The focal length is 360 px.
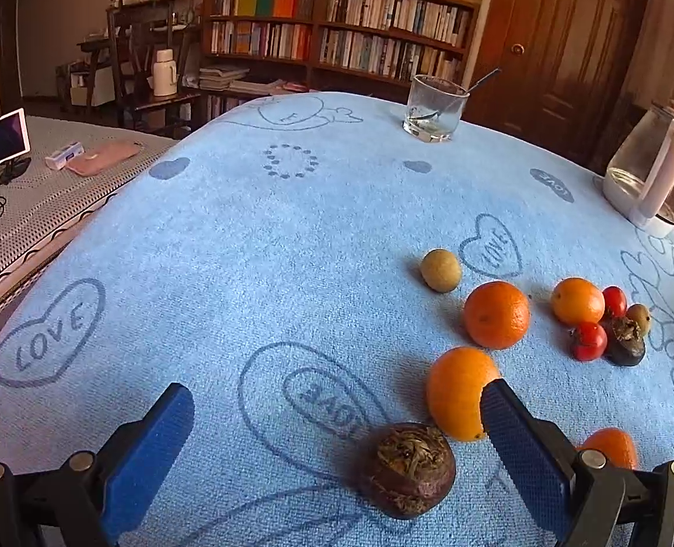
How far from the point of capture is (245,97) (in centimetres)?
199.8

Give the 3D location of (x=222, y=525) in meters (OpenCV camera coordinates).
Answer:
(-0.043, 0.094, 0.105)

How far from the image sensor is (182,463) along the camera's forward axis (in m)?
0.12

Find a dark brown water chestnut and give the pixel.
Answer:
(405, 470)

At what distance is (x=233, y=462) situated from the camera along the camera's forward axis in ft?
0.41

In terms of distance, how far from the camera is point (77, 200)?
0.80m

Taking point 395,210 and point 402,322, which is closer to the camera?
point 402,322

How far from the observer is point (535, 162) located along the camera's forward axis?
454 mm

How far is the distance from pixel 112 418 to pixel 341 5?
2093 mm

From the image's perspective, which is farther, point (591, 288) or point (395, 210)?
point (395, 210)

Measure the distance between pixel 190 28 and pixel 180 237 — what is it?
7.769 feet

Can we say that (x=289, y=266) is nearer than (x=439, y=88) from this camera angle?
Yes

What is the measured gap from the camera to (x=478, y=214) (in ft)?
0.99

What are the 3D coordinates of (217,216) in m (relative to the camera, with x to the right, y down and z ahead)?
(-0.083, -0.040, 0.237)

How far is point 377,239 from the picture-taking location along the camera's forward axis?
0.824 ft

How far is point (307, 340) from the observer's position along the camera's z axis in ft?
0.59

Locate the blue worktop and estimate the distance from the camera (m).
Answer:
(247, 259), 0.213 m

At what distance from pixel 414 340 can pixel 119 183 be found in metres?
1.02

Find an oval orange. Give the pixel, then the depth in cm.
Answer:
[457,393], 14.0 cm

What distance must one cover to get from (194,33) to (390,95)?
137.2 cm
